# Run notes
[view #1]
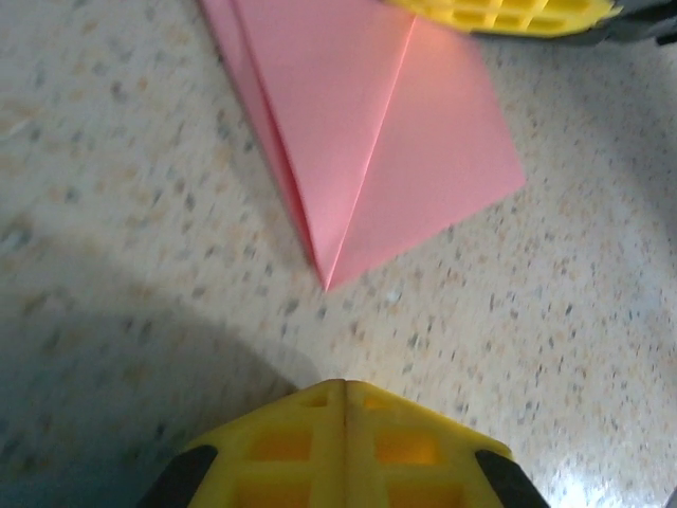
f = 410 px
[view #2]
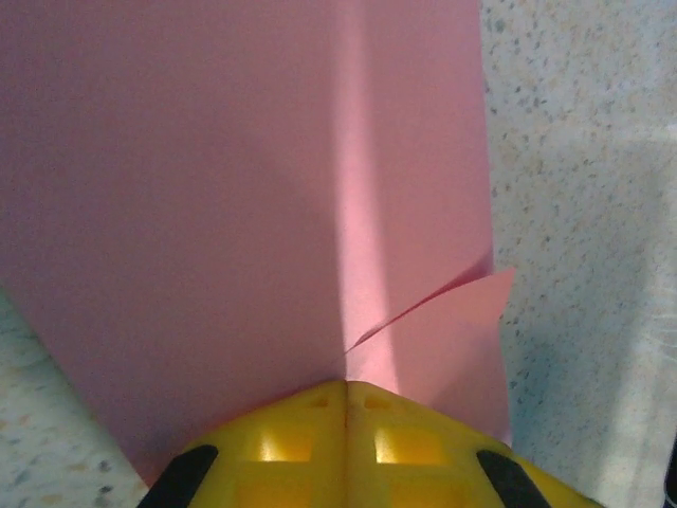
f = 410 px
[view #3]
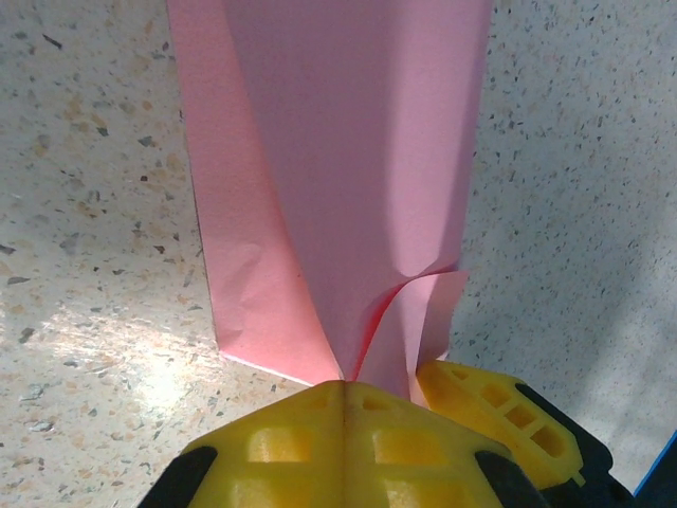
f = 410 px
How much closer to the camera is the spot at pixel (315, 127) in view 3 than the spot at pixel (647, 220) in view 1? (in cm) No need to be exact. 9 centimeters
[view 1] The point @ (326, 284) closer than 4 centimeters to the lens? No
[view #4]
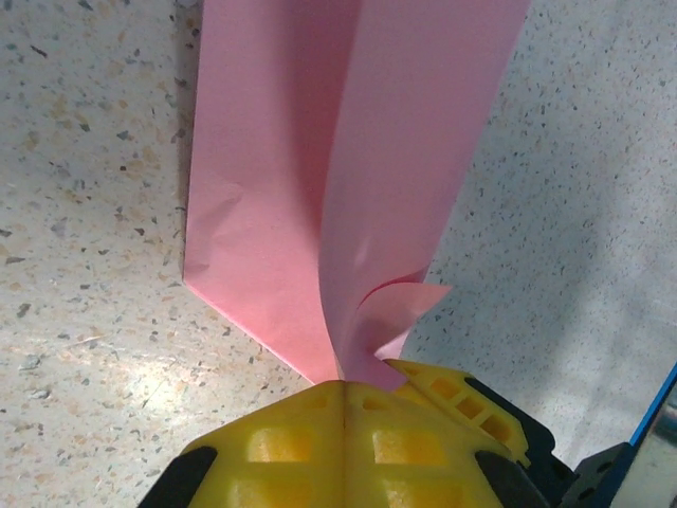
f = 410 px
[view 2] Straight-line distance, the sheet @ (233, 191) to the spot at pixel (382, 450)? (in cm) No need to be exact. 5 centimeters
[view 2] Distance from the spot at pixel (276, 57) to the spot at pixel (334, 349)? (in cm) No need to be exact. 6 centimeters
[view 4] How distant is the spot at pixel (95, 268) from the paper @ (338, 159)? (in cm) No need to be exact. 8 centimeters
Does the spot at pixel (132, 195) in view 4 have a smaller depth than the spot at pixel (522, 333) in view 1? Yes
